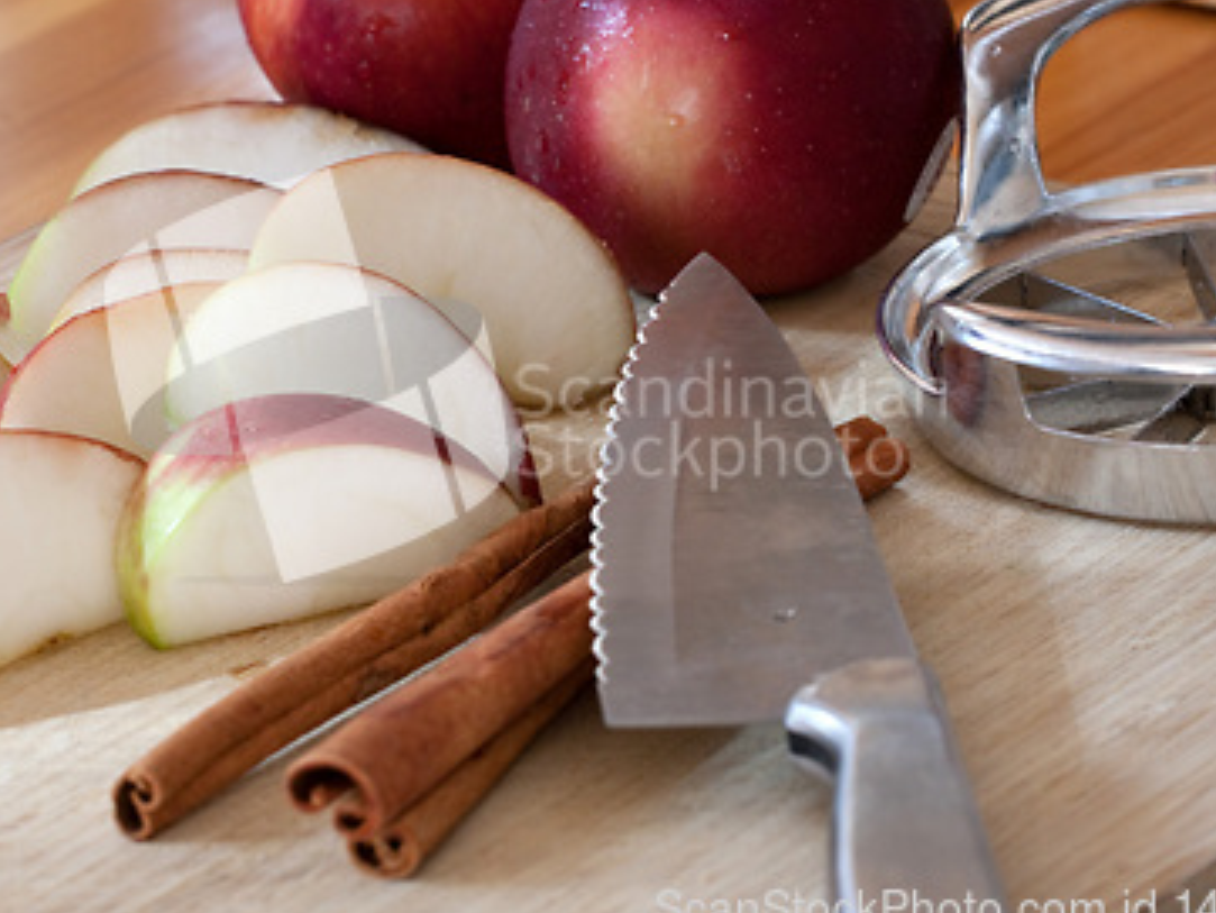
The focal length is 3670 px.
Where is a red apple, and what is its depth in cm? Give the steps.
Pixel: (736, 69)
Edges: (510, 58), (958, 75)
Apparent size = sqrt((958 - 510)**2 + (75 - 58)**2) = 448 px
Physical size ~ 8.0 cm
Distance = focal length * physical size / apparent size = 3670 * 8.0 / 448 = 65.5 cm
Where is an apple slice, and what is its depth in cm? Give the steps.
Pixel: (294, 513)
Edges: (119, 557), (486, 469)
Apparent size = sqrt((486 - 119)**2 + (557 - 469)**2) = 377 px
Physical size ~ 6.0 cm
Distance = focal length * physical size / apparent size = 3670 * 6.0 / 377 = 58.4 cm
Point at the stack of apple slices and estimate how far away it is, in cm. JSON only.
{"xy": [160, 409], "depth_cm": 61.7}
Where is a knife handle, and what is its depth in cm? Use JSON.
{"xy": [897, 806], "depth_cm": 49.7}
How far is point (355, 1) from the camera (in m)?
0.71
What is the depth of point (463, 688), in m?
0.54
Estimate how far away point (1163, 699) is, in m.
0.55
